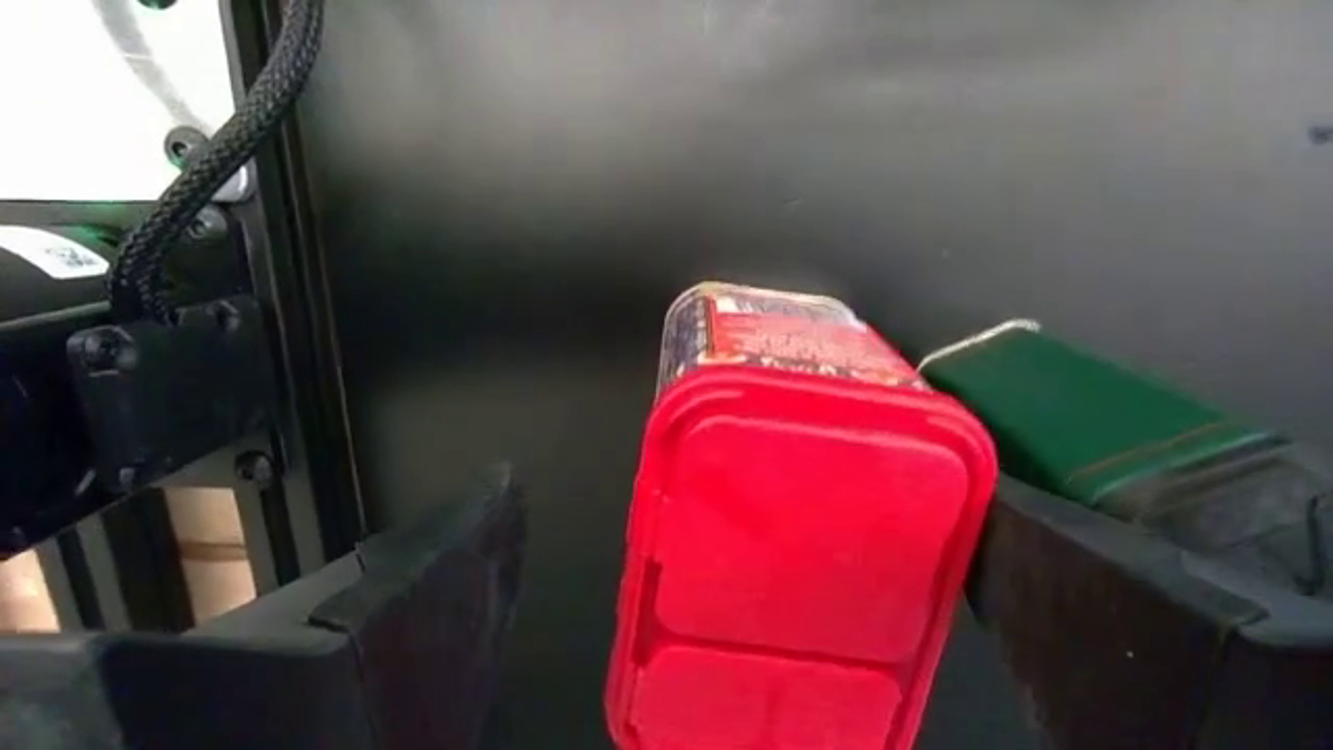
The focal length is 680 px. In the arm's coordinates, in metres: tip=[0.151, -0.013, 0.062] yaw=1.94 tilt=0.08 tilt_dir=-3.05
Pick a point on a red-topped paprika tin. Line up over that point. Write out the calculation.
Red-topped paprika tin: pixel (798, 546)
Going straight down, the gripper lands at: (734, 499)
Error right in the picture ≈ 0.006 m
Error up in the picture ≈ 0.003 m
Picture right, in the arm's axes = (cos(yaw), sin(yaw)) = (cos(1.94), sin(1.94)) = (-0.361, 0.933)
Picture up, in the arm's axes = (-sin(yaw), cos(yaw)) = (-0.933, -0.361)
Move = error right × picture right + error up × picture up = 0.006 × (-0.361, 0.933) + 0.003 × (-0.933, -0.361) = (-0.005, 0.005) m
Target = tip + move = (0.151, -0.013) + (-0.005, 0.005) = (0.146, -0.008) m
Length of the move = √((-0.005)² + 0.005²) = 0.007 m
Already lined up (within 0.02 m)? 0.007 < 0.02, so yes
